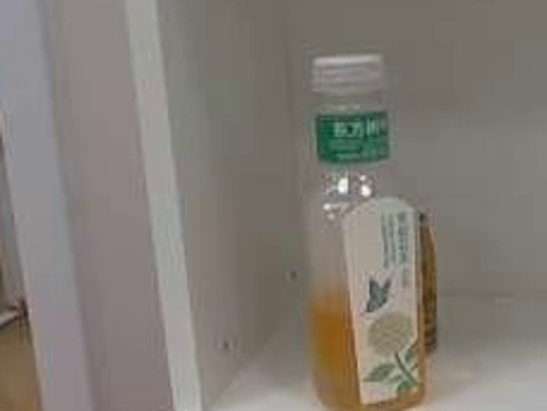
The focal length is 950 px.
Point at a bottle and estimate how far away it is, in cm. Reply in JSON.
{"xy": [363, 227], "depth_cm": 51.7}
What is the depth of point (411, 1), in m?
0.708
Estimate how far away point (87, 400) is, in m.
0.855
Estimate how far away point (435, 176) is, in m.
0.739
